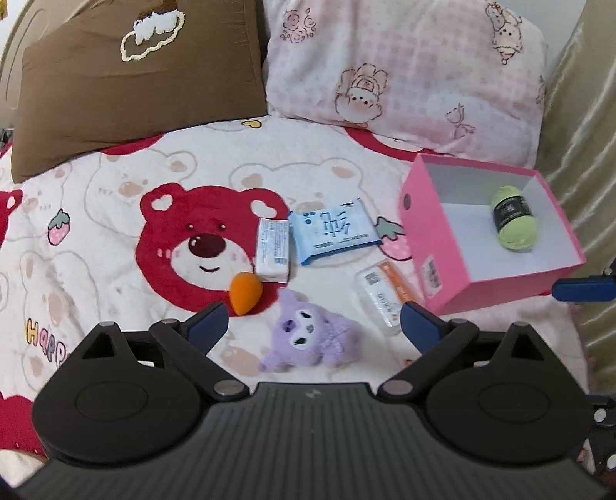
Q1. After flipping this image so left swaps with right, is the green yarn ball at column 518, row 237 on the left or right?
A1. Left.

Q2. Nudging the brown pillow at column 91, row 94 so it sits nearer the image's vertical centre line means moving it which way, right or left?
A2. Right.

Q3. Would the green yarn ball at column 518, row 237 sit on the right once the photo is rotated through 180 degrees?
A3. No.

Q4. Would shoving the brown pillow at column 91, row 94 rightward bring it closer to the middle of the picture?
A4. Yes.

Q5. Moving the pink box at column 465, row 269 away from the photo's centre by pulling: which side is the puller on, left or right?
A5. Right.

